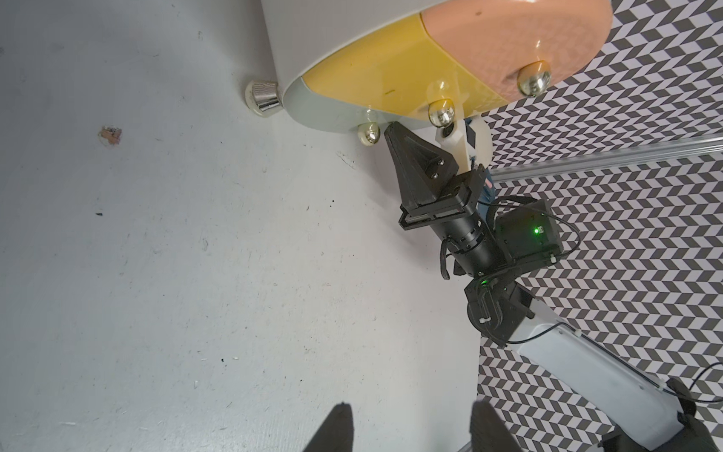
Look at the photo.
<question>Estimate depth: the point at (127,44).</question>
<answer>0.206 m.</answer>
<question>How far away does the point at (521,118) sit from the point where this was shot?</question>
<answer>0.665 m.</answer>
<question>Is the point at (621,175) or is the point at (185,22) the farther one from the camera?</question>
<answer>The point at (621,175).</answer>
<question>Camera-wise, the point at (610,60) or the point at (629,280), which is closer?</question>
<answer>The point at (610,60).</answer>
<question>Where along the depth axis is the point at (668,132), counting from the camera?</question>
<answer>0.611 m.</answer>
